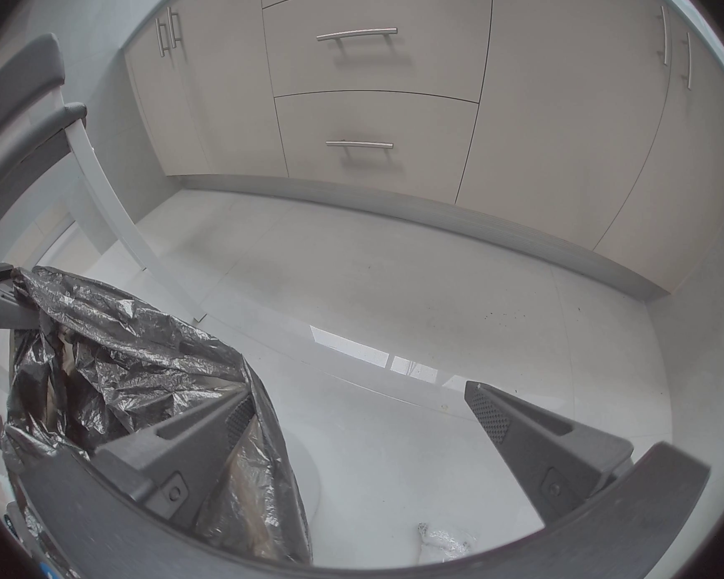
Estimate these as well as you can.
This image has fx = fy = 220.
[request] Is the spot at pixel 396,476 further back in the scene than the spot at pixel 497,207? Return a boolean.
[reply] false
[request] Is the spot at pixel 345,405 further back in the scene than the spot at pixel 373,141? Return a boolean.
[reply] false
[request] Is the spot at pixel 460,457 further back in the scene than the spot at pixel 511,336? Return a boolean.
[reply] false
[request] What's the depth to the spot at pixel 265,310 (meters)? Roughly is fine.
[reply] ~0.41 m
[request] Work out how far the spot at pixel 396,476 is from the spot at pixel 373,141. (Unit: meters) Roughly is fine.
[reply] ~0.60 m
